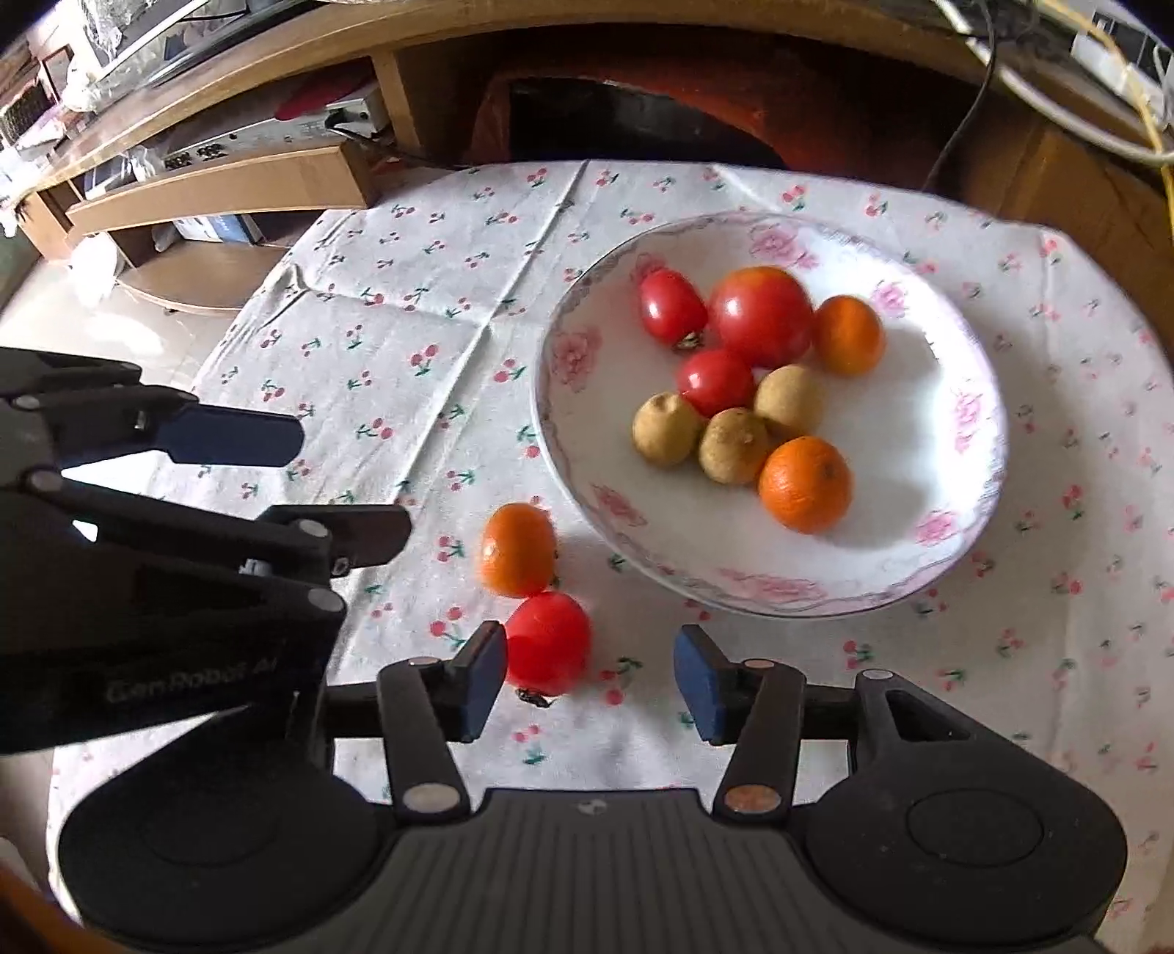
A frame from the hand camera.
Query: If the image were mistakenly rotated 180 degrees, which side of centre would the white plate at (919, 428) land on, left or right?
Result: left
Query: Claim one: the red tomato at (760, 310) is bigger than the white plate at (919, 428). Claim two: the white plate at (919, 428) is bigger than the red tomato at (760, 310). Which claim is true, claim one or claim two?
Result: claim two
Query: If the length of the white plate at (919, 428) is found by multiplying the length of the red tomato at (760, 310) by some factor, would a factor bigger than 1 be wrong?
Result: no
